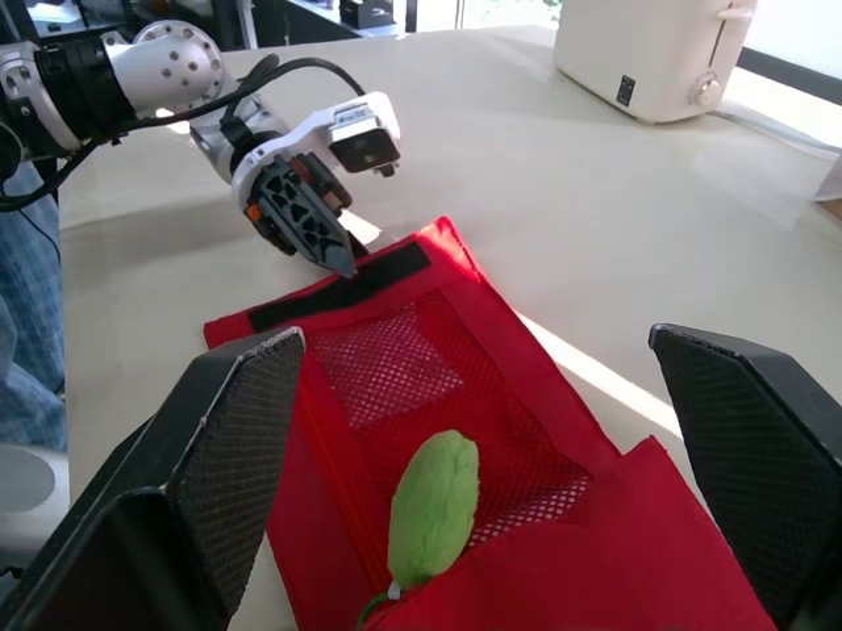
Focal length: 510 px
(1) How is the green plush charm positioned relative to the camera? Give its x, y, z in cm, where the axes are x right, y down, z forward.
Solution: 0.4, 6.9, 18.7
